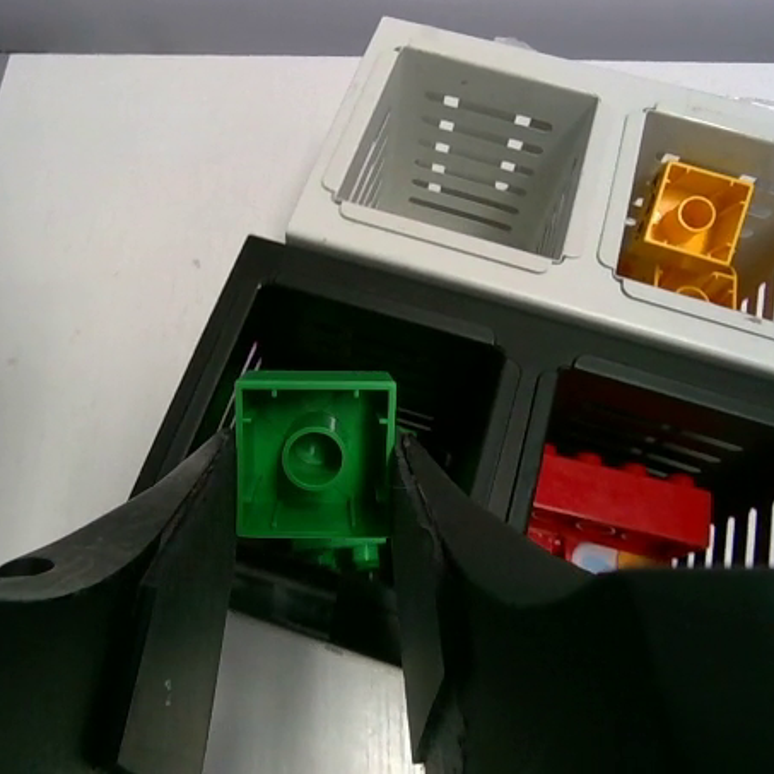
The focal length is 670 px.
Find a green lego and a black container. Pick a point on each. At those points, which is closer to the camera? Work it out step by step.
Green lego: at (313, 431), depth ≈ 13.4 cm
Black container: at (499, 380), depth ≈ 19.1 cm
Comparison: 13.4 < 19.1
Closer to the camera: green lego
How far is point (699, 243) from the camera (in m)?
0.247
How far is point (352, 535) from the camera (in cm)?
13.6
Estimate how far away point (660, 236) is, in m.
0.250
